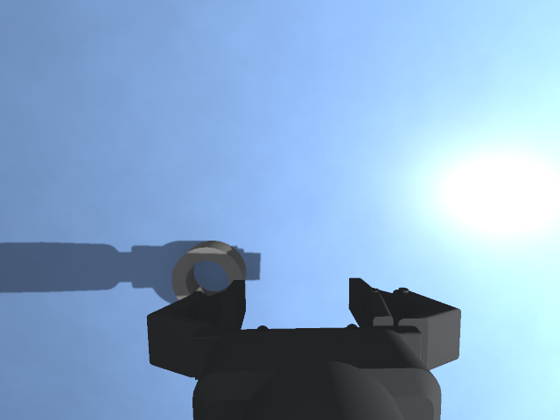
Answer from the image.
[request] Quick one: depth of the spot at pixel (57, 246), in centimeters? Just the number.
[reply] 22.2
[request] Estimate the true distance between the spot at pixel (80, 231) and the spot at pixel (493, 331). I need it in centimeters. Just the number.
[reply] 34.0
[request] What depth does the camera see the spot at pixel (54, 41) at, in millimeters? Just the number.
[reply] 200
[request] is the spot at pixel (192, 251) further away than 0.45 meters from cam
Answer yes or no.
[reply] No
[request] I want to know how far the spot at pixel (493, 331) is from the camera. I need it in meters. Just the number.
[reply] 0.229
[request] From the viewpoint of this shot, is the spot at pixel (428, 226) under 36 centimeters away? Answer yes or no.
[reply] Yes
